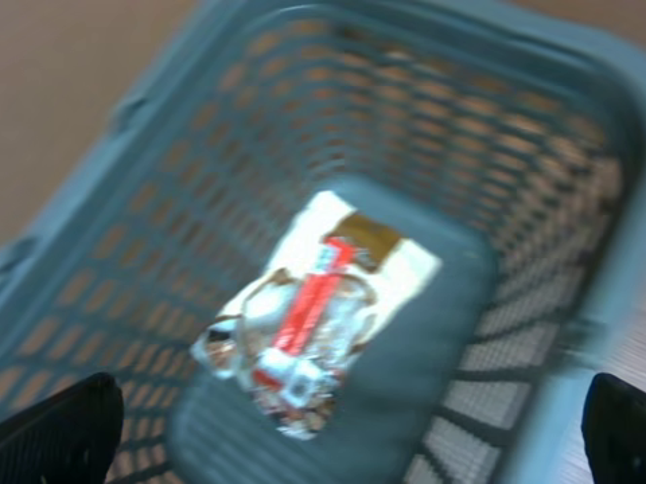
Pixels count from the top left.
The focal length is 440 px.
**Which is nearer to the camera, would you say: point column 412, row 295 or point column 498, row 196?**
Point column 498, row 196

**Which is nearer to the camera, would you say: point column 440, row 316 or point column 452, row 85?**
Point column 452, row 85

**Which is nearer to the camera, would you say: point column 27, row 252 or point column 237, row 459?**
Point column 27, row 252

